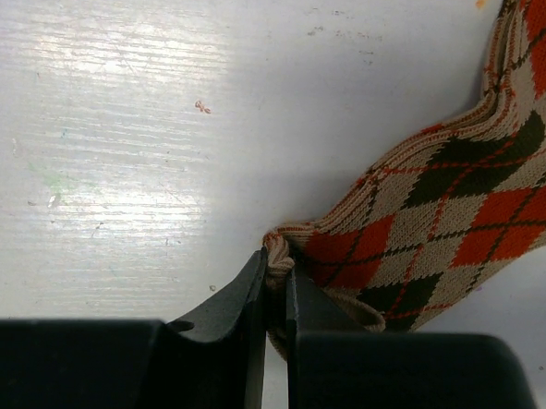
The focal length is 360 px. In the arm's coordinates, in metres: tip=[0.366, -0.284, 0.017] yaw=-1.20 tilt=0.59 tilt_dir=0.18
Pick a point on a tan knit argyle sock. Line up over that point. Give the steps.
Tan knit argyle sock: pixel (487, 186)
Spot straight below the gripper: (278, 254)
Offset right in the image ~ 0.082 m
Offset up in the image ~ 0.031 m
Image right, in the arm's axes = (cos(yaw), sin(yaw)) = (cos(-1.20), sin(-1.20)) = (0.362, -0.932)
Image up, in the arm's axes = (-sin(yaw), cos(yaw)) = (0.932, 0.362)
Move = offset right * image right + offset up * image up = 0.082 * (0.362, -0.932) + 0.031 * (0.932, 0.362) = (0.059, -0.065) m
New position = tip + move = (0.366, -0.284) + (0.059, -0.065) = (0.425, -0.349) m
Length of the move = sqrt(0.059**2 + (-0.065)**2) = 0.088 m
Lined up to begin with (within 0.02 m)? 0.088 >= 0.02, so no
